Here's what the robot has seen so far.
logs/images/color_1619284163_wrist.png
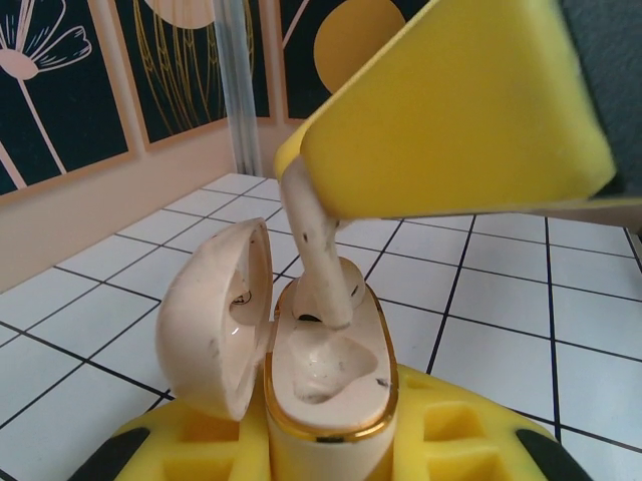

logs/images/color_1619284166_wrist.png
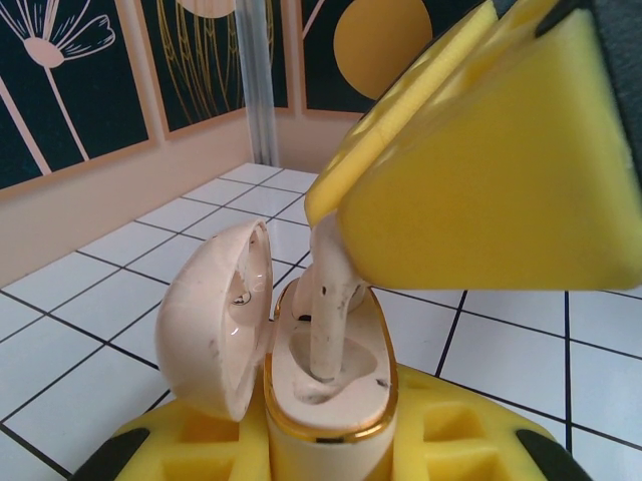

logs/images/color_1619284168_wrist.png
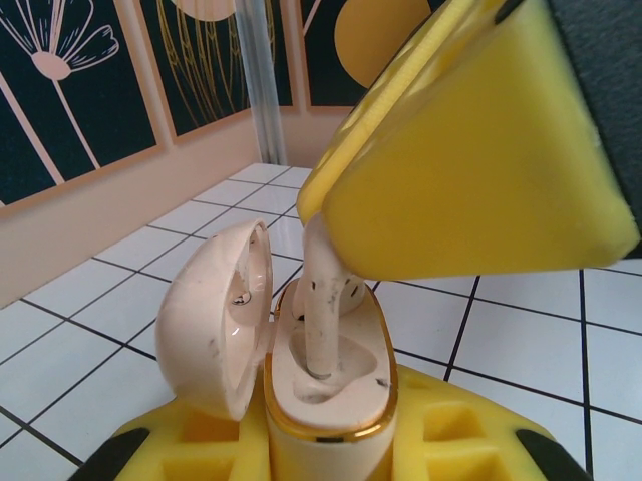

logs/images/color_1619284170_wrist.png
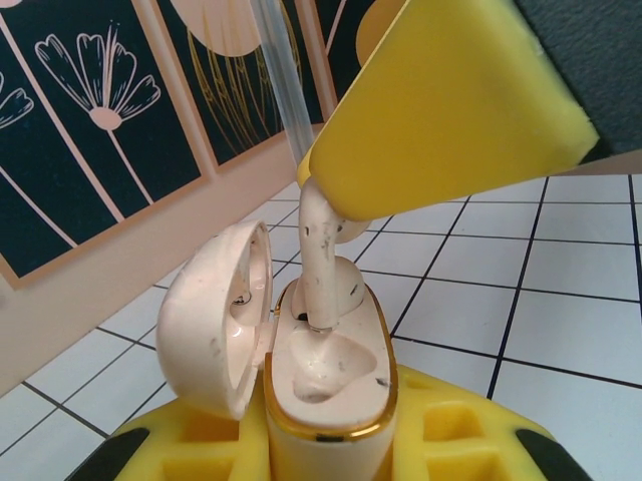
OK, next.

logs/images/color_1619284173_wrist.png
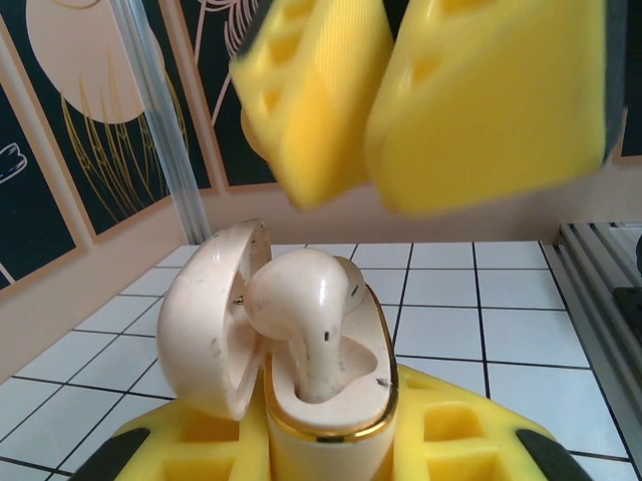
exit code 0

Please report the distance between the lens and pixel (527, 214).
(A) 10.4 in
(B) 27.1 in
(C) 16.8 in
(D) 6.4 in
(B) 27.1 in
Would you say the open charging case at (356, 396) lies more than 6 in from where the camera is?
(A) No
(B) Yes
(A) No
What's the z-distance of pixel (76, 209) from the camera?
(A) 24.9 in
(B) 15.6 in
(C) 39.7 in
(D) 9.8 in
(A) 24.9 in
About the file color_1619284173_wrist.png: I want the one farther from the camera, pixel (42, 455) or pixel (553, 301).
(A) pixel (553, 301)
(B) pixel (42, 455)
(A) pixel (553, 301)
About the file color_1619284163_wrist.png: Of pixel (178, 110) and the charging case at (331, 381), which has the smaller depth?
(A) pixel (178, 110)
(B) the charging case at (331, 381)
(B) the charging case at (331, 381)
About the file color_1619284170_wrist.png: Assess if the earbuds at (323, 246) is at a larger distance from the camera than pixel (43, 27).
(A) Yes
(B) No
(B) No
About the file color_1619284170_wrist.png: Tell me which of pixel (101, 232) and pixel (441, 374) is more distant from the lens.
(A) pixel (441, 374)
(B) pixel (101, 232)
(B) pixel (101, 232)
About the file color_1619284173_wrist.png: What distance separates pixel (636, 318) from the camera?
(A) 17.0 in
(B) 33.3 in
(A) 17.0 in
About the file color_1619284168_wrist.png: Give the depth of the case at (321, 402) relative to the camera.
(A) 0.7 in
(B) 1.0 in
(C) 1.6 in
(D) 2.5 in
(D) 2.5 in
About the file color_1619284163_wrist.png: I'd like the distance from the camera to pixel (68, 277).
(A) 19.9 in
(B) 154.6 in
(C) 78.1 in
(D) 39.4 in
(A) 19.9 in
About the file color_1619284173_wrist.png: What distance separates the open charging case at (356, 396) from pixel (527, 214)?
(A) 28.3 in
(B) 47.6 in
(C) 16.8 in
(A) 28.3 in
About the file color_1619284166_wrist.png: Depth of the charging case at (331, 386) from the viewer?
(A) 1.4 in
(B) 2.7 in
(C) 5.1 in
(B) 2.7 in
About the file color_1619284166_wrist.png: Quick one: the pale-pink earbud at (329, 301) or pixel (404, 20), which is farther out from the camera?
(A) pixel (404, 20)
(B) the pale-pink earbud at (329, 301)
(A) pixel (404, 20)
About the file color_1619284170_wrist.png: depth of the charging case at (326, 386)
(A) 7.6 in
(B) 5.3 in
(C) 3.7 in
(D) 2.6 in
(D) 2.6 in
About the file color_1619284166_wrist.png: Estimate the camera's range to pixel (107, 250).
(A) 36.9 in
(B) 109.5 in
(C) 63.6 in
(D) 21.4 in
(D) 21.4 in
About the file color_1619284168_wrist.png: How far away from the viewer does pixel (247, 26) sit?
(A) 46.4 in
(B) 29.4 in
(B) 29.4 in
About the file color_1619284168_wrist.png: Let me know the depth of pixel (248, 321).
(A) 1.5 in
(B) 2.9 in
(B) 2.9 in
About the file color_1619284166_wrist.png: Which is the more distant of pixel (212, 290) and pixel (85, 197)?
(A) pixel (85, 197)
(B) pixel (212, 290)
(A) pixel (85, 197)
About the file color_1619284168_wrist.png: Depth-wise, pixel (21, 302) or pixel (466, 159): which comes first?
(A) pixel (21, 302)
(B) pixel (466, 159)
(B) pixel (466, 159)
